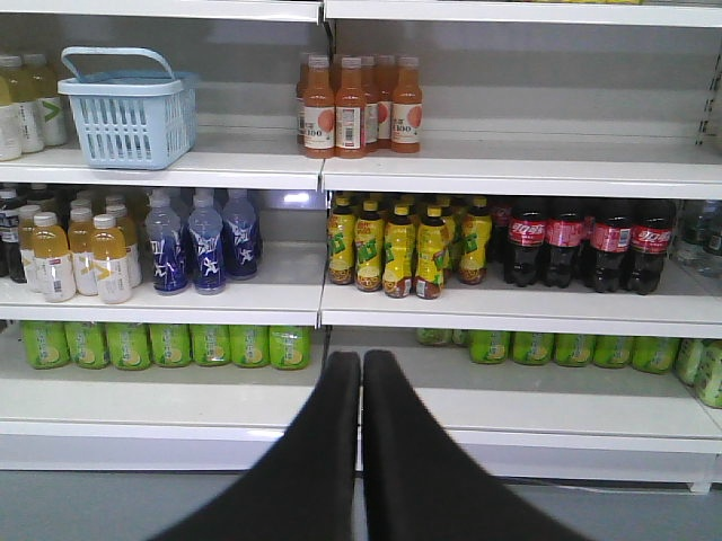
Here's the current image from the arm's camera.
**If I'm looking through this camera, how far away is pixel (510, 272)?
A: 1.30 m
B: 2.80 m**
A

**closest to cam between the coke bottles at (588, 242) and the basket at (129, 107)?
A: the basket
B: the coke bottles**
A

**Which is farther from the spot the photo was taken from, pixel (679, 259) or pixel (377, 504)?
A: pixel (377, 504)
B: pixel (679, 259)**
B

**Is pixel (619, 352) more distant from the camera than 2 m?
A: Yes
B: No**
B

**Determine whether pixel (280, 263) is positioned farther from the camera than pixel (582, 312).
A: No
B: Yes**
B

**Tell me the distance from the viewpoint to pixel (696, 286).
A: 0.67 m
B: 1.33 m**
B

